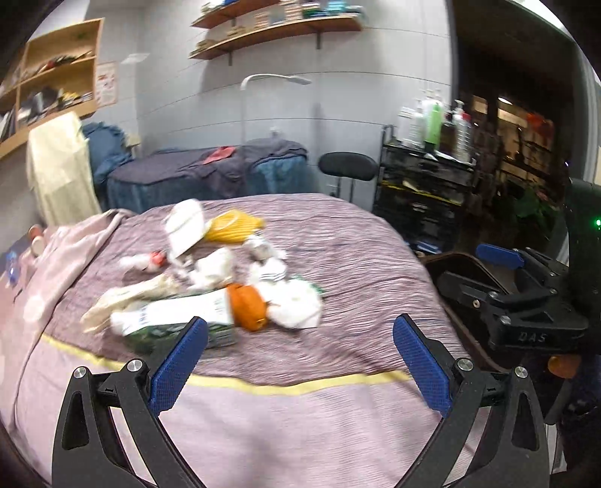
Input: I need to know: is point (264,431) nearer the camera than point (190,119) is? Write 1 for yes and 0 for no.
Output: 1
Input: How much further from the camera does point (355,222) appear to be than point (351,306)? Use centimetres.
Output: 11.7 cm
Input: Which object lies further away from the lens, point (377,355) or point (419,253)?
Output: Point (419,253)
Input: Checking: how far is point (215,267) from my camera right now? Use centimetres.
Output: 27.8 cm
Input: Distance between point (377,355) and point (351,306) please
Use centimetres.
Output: 9.9 cm
